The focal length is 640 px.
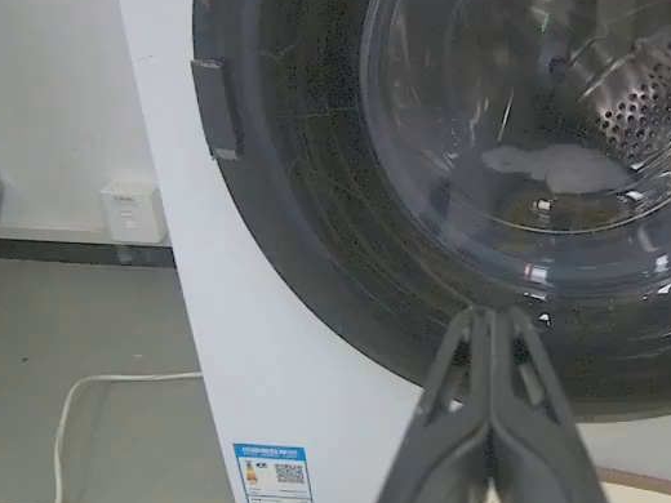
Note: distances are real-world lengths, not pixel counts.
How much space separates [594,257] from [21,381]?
84.8 centimetres

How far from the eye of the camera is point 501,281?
1.574ft

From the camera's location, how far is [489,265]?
48.4 centimetres

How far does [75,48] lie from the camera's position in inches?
43.32

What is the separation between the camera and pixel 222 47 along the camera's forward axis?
416 millimetres

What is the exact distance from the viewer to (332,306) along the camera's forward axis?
1.569ft

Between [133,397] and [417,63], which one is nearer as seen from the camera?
[417,63]

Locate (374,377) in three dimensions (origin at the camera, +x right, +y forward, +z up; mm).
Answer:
(33, 548, -109)

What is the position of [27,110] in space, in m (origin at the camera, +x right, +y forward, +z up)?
(-0.487, 1.176, 0.227)

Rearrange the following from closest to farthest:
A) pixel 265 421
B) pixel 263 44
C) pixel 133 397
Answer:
pixel 263 44 → pixel 265 421 → pixel 133 397

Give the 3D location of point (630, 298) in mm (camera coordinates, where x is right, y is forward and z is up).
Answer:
(216, 434, -35)

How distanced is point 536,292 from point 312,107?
0.693 ft

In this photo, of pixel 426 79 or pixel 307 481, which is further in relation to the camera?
pixel 307 481

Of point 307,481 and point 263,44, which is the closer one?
point 263,44

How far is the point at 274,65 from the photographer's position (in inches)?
16.46

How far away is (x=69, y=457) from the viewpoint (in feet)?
2.78

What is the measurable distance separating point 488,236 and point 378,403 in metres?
0.18

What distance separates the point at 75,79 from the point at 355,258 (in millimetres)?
829

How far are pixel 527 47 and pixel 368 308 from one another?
0.22 m

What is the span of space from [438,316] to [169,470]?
0.48 metres

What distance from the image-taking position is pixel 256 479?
0.64 m

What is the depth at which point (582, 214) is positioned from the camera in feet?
1.52

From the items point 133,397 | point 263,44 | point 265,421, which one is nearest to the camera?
point 263,44
